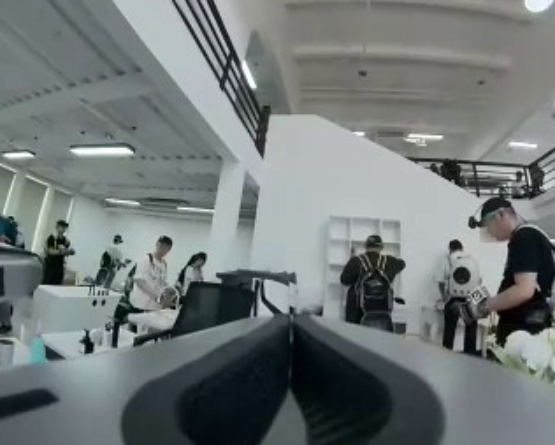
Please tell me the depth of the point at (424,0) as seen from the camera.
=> 369 cm
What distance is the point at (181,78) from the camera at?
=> 190 cm
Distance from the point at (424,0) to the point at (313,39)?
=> 268 cm
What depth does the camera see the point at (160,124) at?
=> 304 cm
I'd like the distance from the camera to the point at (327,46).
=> 553 cm
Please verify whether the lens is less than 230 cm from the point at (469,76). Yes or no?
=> no
